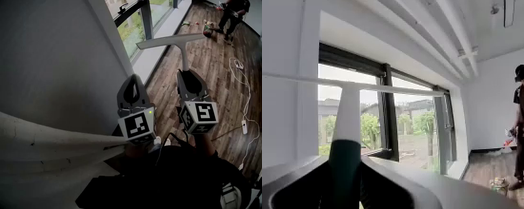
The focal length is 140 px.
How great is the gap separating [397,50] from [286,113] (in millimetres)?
1037

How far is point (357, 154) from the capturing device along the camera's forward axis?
9.8 centimetres

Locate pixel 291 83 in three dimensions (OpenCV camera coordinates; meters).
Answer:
(-0.381, -0.073, 0.454)

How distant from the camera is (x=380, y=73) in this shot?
1.397m

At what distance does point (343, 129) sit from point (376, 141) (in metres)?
1.290

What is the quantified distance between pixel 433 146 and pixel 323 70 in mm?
2425

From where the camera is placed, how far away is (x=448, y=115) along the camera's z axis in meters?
3.541

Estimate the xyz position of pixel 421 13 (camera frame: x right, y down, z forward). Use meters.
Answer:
(0.264, -0.708, 1.047)

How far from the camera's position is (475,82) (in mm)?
3796

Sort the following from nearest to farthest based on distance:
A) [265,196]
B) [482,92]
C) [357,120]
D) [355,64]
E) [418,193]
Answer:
[265,196], [418,193], [357,120], [355,64], [482,92]

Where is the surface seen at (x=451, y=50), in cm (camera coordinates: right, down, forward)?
(80.0, -68.7, 187.3)

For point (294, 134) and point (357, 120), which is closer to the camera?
point (357, 120)

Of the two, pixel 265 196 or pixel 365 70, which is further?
pixel 365 70

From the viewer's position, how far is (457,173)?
2999mm

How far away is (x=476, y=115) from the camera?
3.818 meters

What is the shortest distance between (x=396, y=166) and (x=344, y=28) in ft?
2.996

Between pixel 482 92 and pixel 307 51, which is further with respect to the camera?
pixel 482 92

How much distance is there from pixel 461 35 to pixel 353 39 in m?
1.241

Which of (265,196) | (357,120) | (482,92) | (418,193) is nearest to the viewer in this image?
(265,196)

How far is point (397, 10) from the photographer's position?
1057 millimetres

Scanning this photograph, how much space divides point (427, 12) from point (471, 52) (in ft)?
4.159

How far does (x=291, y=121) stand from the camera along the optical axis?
1.462 ft

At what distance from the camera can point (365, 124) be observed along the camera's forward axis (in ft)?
4.131
